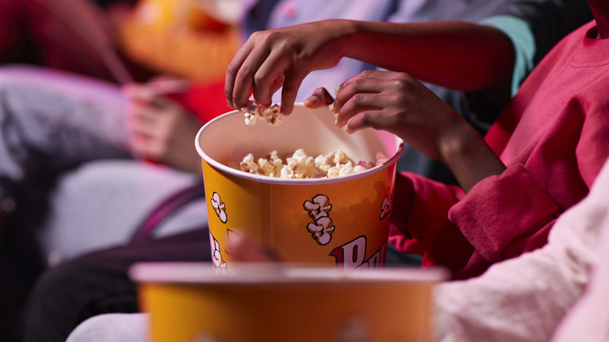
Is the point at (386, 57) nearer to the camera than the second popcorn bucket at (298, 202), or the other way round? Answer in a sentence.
Between the second popcorn bucket at (298, 202) and the point at (386, 57), the one closer to the camera is the second popcorn bucket at (298, 202).

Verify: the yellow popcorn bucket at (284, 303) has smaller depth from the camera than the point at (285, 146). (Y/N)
Y

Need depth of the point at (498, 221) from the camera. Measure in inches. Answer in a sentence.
The estimated depth of the point at (498, 221) from the camera is 27.0 in.

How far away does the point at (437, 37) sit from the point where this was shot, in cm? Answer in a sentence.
The camera is separated from the point at (437, 37) by 87.4 cm.

